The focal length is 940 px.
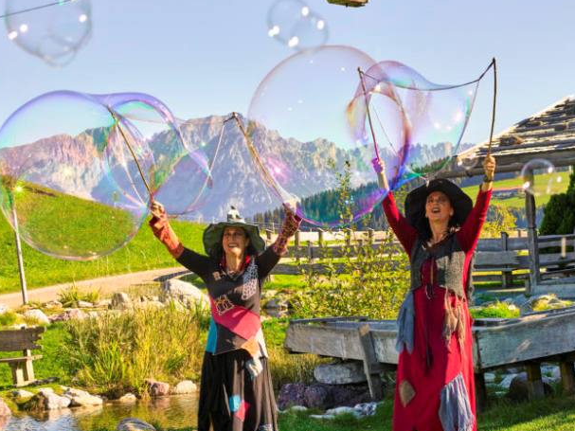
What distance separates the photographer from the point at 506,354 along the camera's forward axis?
8347 millimetres

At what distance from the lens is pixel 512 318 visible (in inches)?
349

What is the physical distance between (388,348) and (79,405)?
16.5 feet

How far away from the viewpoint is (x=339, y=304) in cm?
1297

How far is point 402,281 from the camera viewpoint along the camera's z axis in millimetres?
12990

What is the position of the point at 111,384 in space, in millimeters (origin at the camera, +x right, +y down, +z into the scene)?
(-2509, 2399, 13175)

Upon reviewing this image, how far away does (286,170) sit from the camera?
21.7 feet

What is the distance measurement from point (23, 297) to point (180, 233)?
57.9 ft

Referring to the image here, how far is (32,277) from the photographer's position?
28744 mm

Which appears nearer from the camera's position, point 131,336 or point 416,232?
point 416,232

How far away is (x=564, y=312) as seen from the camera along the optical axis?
9.10 metres

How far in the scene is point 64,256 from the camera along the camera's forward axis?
6.47 meters

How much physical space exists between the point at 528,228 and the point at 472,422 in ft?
42.2

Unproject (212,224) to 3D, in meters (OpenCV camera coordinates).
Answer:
(-0.48, 0.06, 6.05)

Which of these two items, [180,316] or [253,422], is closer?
[253,422]

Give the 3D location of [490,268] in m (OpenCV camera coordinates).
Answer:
(4.43, 1.16, 20.57)

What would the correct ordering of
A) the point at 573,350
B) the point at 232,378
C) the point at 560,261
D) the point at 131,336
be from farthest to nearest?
the point at 560,261 → the point at 131,336 → the point at 573,350 → the point at 232,378

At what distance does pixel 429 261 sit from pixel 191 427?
4764 mm

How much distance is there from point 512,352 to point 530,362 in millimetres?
504

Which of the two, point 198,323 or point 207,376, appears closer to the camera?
point 207,376

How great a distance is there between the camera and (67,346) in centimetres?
1402

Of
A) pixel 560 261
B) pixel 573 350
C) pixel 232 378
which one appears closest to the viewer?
pixel 232 378

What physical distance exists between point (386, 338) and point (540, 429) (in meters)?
2.57
